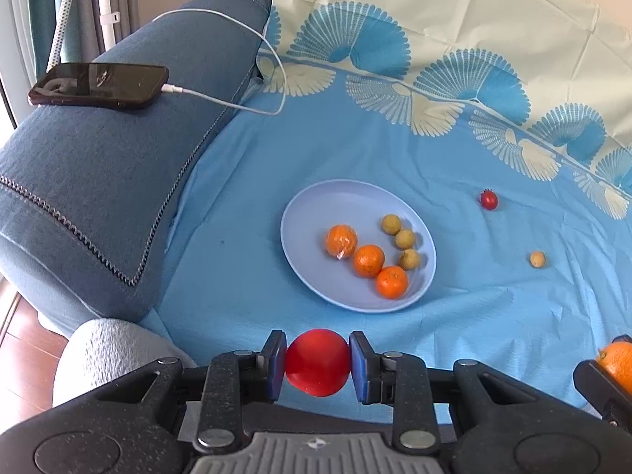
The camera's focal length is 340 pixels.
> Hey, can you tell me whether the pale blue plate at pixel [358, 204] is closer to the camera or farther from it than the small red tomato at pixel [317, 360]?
Farther.
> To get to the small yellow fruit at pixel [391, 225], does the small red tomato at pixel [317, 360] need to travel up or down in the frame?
Up.
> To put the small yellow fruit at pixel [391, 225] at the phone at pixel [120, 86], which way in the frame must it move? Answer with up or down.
Up.
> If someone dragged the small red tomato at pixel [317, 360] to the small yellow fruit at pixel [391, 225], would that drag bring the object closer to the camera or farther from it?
Farther.
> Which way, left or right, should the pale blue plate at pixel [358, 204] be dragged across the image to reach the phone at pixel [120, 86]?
Left.
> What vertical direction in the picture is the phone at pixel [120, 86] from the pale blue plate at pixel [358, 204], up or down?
Up.
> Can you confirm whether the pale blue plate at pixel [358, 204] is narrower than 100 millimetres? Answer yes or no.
No.
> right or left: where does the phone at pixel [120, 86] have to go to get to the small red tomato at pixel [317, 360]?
Right.
